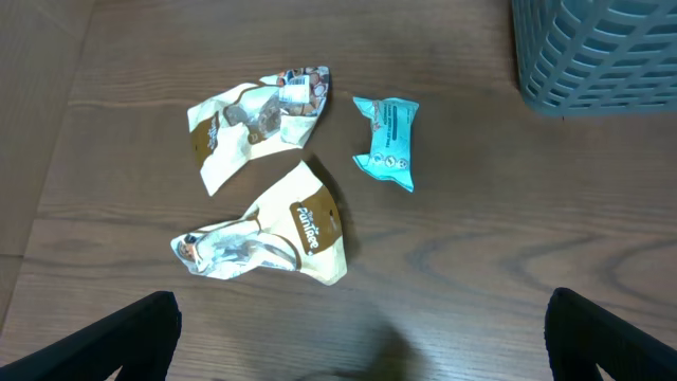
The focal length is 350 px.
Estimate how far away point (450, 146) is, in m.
0.440
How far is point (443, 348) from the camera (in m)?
0.386
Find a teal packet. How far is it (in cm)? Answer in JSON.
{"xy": [386, 163], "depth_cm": 40.4}
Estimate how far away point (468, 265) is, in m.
0.402
